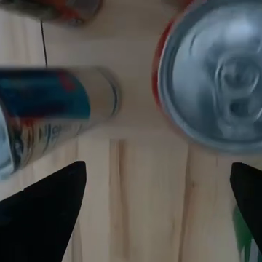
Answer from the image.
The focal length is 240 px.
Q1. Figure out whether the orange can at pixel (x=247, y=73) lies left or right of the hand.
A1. right

